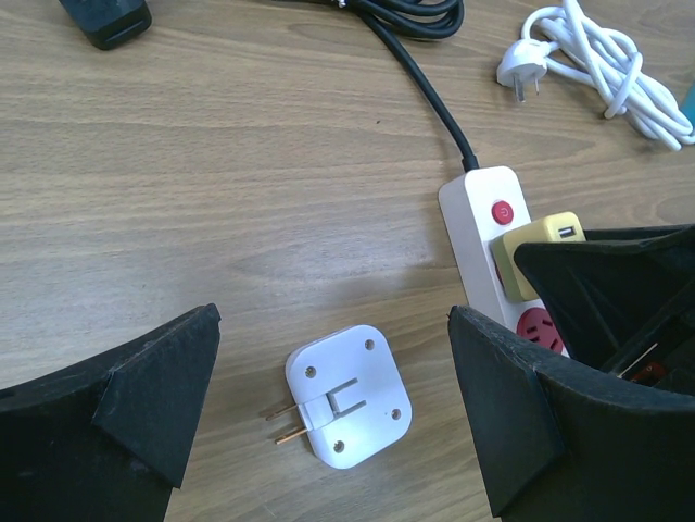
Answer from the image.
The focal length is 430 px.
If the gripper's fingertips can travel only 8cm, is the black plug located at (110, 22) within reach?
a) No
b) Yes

a

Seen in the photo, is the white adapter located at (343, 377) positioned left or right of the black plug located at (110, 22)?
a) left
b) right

b

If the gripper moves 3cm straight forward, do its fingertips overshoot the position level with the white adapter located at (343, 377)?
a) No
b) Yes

b

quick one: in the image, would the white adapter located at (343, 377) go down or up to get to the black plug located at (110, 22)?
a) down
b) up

b

